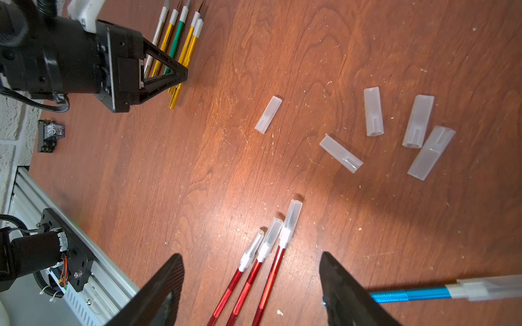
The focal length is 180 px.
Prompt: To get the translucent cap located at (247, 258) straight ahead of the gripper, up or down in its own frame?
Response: down

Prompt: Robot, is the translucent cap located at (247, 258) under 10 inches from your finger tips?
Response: yes

